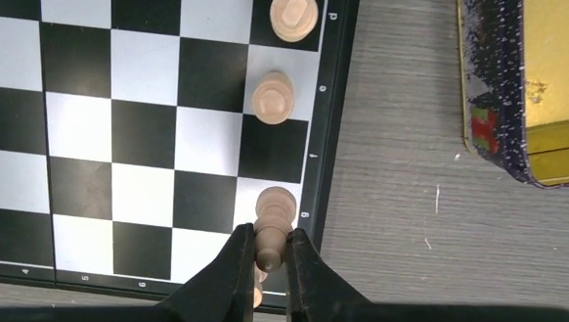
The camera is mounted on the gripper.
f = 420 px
Tell me how far into the scene the point at (34, 40) sits, measured from the camera. Give it in centimetres. Number only. 19.4
So how far away from us is the point at (158, 211) in this picture, in centimetres? Number only. 21.5
How far back from the lens is the point at (28, 139), in centimetres? Number only. 20.5
How far is the point at (207, 145) to the point at (28, 139), in centimetres? Number only. 8.9
The point at (207, 145) — depth, in centimetres? Number only. 20.6
